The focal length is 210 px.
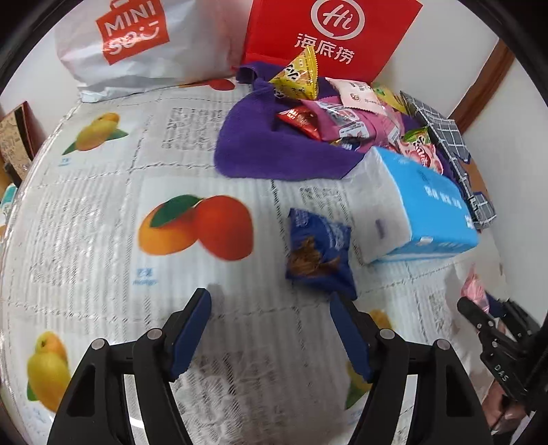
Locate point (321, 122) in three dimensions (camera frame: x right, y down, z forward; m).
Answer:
(0.047, -0.107, 0.169)

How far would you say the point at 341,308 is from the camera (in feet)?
0.316

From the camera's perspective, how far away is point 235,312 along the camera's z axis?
0.121 metres

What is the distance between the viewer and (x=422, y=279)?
6.76 inches

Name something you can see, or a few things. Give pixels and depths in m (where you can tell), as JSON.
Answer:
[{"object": "blue tissue pack", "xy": [418, 205], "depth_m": 0.124}, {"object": "purple cloth", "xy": [274, 151], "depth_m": 0.154}, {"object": "grey checked pouch", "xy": [452, 147]}, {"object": "red paper bag", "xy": [329, 34]}, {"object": "dark blue snack packet", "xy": [317, 252], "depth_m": 0.135}, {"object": "white Miniso bag", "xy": [137, 45]}]

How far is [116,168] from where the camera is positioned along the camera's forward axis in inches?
5.55

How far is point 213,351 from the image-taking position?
10.7 centimetres

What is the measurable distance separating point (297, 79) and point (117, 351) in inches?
10.33

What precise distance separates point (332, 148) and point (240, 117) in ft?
0.263

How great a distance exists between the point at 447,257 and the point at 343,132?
7.71 inches

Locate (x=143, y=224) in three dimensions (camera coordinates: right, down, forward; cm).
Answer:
(-8.9, -0.9, 12.9)

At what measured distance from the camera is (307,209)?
17.0 cm

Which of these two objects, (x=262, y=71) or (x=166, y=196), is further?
(x=262, y=71)

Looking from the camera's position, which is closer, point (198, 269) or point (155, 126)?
point (198, 269)

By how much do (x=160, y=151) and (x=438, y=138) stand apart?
45.2 cm

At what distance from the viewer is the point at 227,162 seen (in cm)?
15.8

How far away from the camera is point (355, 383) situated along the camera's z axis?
11.2 centimetres

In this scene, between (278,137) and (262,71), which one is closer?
(278,137)
